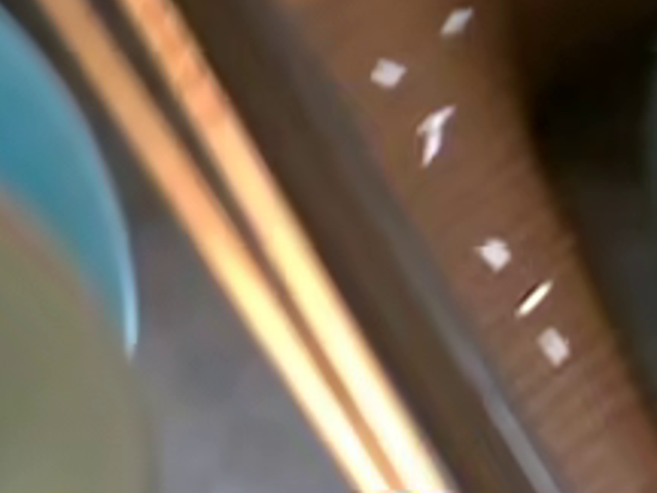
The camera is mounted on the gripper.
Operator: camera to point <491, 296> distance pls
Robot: Approximately 8.2in.
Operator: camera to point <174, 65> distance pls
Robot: Approximately 7.0in.
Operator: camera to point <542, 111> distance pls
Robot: Approximately 8.4in.
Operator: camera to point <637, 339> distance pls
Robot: Approximately 8.3in.
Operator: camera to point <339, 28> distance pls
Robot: Approximately 7.7in.
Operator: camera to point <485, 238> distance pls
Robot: Approximately 8.2in.
